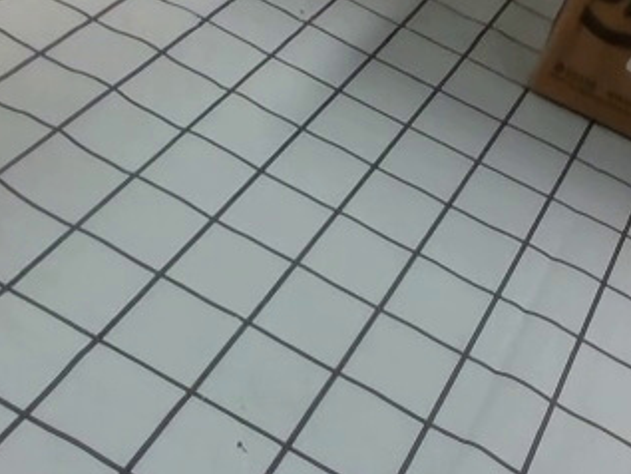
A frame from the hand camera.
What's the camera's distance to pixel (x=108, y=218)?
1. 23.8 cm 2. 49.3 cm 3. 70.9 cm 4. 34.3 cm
2
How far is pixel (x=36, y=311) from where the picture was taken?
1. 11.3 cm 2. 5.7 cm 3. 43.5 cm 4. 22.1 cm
3
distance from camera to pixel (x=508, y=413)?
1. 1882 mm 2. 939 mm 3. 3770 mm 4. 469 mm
4
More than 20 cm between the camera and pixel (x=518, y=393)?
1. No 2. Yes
2
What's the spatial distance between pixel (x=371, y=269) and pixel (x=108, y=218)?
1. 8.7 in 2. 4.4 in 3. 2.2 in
2
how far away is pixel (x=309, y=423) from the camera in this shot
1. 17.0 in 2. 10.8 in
1
